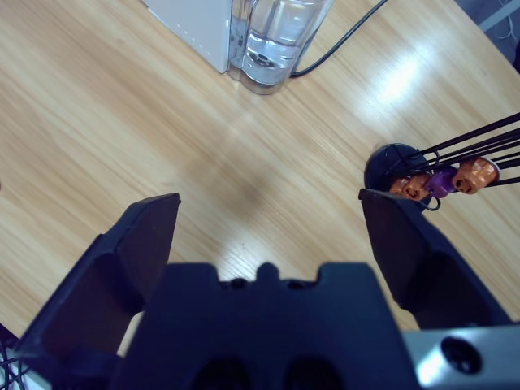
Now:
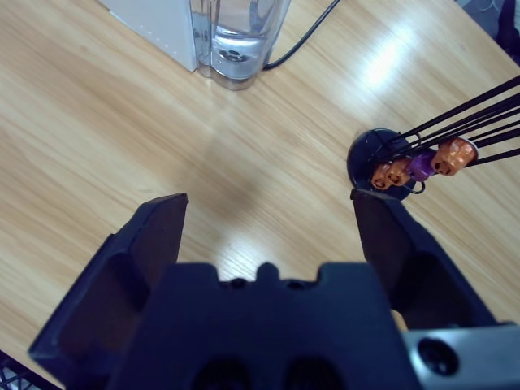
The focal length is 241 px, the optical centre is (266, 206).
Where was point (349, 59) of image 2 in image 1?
[373, 74]
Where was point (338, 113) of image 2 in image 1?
[359, 125]
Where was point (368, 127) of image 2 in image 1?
[387, 141]
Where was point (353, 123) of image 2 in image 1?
[372, 135]
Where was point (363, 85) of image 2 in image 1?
[385, 100]
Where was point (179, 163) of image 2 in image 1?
[202, 160]
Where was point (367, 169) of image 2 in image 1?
[384, 182]
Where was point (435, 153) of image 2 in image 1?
[457, 171]
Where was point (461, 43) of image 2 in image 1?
[482, 68]
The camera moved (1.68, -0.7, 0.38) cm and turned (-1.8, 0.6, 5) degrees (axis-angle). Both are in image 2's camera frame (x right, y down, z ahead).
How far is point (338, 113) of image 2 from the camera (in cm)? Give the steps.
Match in image 1: (359, 125)
Lens distortion: small
With the camera's turn undone = (359, 125) rotated by (1.8, -0.6, -5) degrees = (349, 109)
Disparity in x = 349 - 338 = 11 px
Pixels from centre = 349 - 266 = 83 px
Depth = (focal length * move right - pixels from centre * move ahead) / disparity = (241 * 1.68 - 83 * 0.38) / 11 = (404.88 - 31.54) / 11 = 373.34 / 11 = 33.9 cm
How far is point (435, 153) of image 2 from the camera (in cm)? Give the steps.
Match in image 1: (457, 171)
Lens distortion: small
With the camera's turn undone = (457, 171) rotated by (1.8, -0.6, -5) degrees = (450, 147)
Disparity in x = 450 - 435 = 15 px
Pixels from centre = 450 - 266 = 184 px
Depth = (focal length * move right - pixels from centre * move ahead) / disparity = (241 * 1.68 - 184 * 0.38) / 15 = (404.88 - 69.92) / 15 = 334.96 / 15 = 22.3 cm
